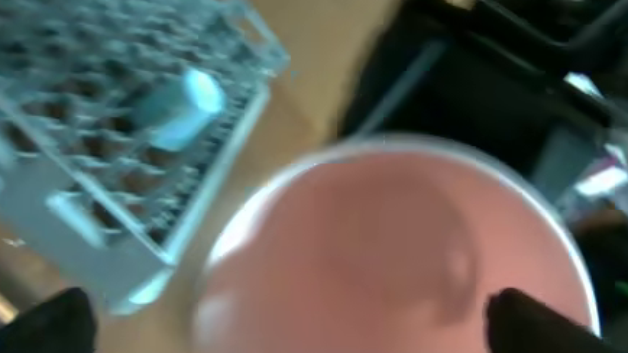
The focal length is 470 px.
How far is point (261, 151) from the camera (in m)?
0.793
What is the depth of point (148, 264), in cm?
40.2
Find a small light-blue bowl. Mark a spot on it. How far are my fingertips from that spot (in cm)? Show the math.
Where the fingertips would meet: at (289, 313), depth ≈ 9.5 cm
Small light-blue bowl: at (183, 103), depth ≈ 52.2 cm
Ahead = object depth - fingertip depth = 52.2 - 9.5 = 42.7 cm
Right of the fingertips ≈ -12.2 cm
Down from the fingertips ≈ -8.2 cm
Total distance = √(ahead² + right² + down²) = √(42.7² + (-12.2)² + (-8.2)²) = 45.2 cm
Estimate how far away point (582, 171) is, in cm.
16.8
